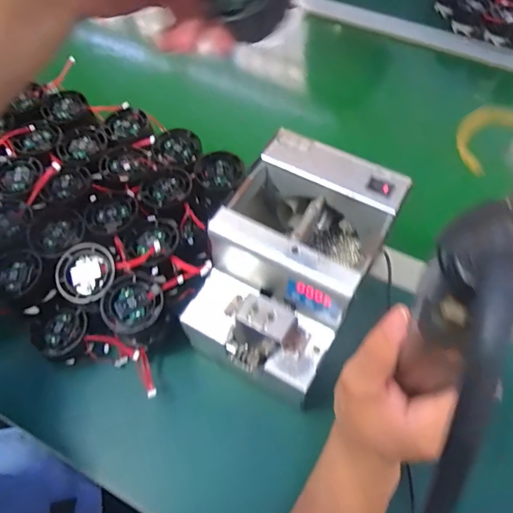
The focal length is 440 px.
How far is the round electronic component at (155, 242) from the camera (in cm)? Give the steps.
Edges: (122, 239), (179, 239)
True size ≈ 5.4 cm
Size in pixels = 179 - 122 = 57 px
Depth = focal length · true size / size in pixels = 440 · 5.4 / 57 = 41.7 cm
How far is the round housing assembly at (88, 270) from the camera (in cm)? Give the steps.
Edges: (84, 242), (84, 305)
True size ≈ 5.7 cm
Size in pixels = 305 - 242 = 63 px
Depth = focal length · true size / size in pixels = 440 · 5.7 / 63 = 39.8 cm
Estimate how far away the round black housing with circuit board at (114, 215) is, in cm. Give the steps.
Edges: (84, 214), (137, 214)
True size ≈ 5.2 cm
Size in pixels = 137 - 84 = 53 px
Depth = focal length · true size / size in pixels = 440 · 5.2 / 53 = 43.2 cm
